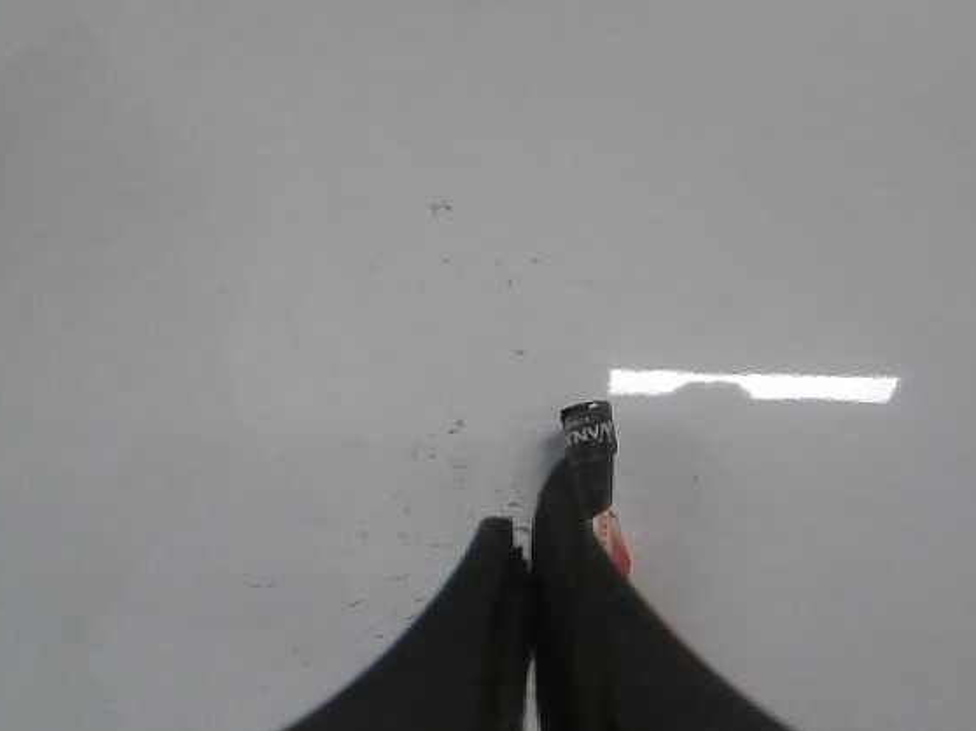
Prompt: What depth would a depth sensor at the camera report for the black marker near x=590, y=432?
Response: The depth is 33.7 centimeters.

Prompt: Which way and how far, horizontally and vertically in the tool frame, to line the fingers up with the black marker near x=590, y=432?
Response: Move 2.4 centimeters right and 6.4 centimeters down.

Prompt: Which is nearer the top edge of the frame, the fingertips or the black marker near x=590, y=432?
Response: The black marker near x=590, y=432 is nearer the top of the frame than the fingertips.

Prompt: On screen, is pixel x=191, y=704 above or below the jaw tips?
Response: In the camera image, pixel x=191, y=704 is below the jaw tips.

